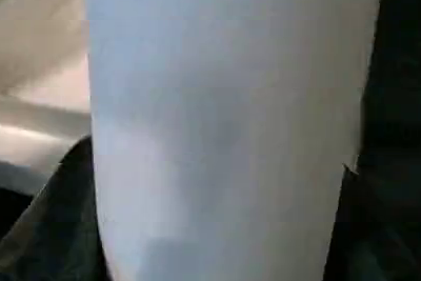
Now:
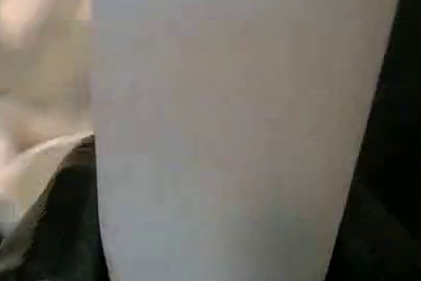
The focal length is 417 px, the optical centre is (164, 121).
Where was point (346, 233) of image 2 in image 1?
on the gripper
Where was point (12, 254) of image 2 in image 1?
on the gripper
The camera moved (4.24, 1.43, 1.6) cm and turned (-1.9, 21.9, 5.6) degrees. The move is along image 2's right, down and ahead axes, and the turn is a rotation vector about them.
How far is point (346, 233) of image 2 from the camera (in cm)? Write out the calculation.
In image 1: it moves with the camera, so can't triangulate
Estimated depth ≈ 6.6 cm
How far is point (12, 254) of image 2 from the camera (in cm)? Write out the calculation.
In image 1: it moves with the camera, so can't triangulate
Estimated depth ≈ 5.9 cm
